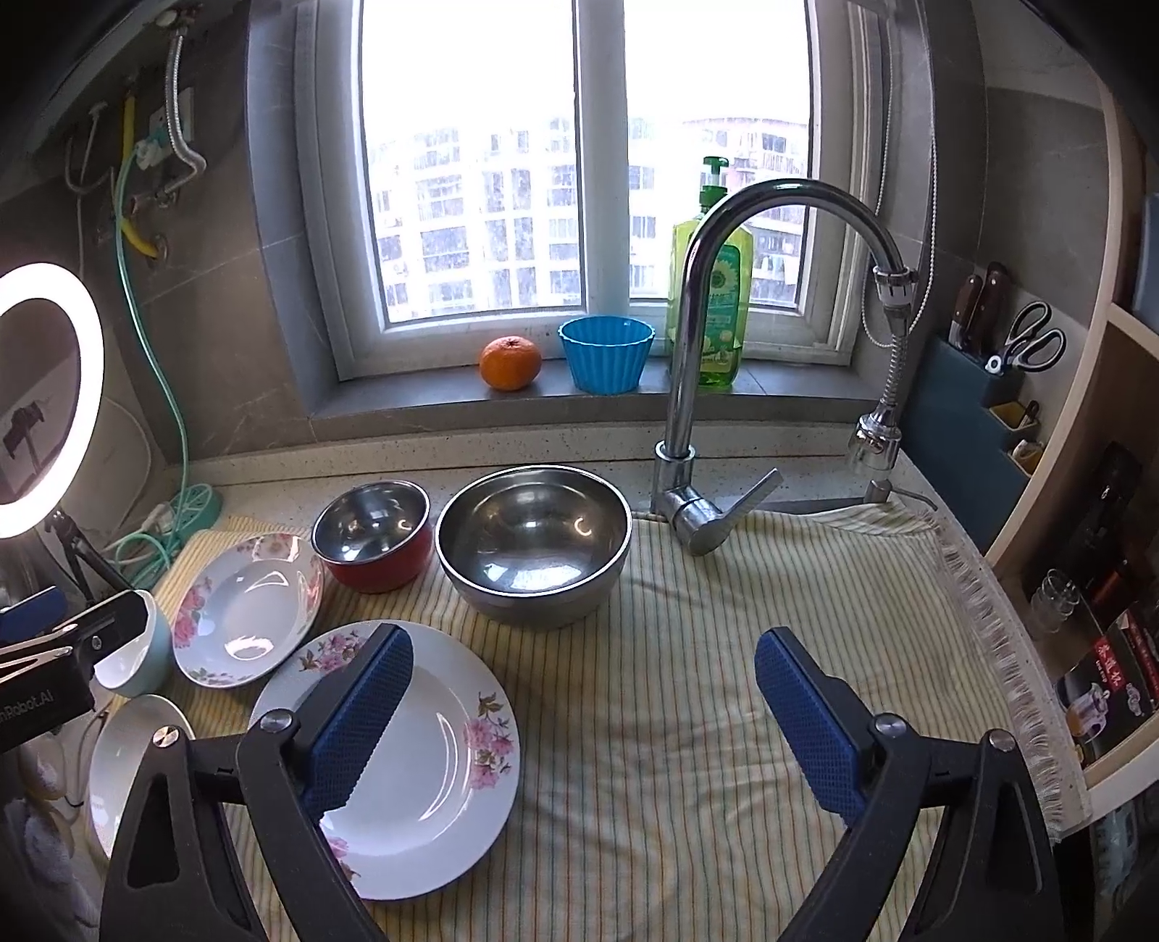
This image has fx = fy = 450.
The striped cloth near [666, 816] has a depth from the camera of twenty-two centimetres.
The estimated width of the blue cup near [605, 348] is nine centimetres.
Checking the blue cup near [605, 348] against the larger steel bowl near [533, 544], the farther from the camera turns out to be the blue cup.
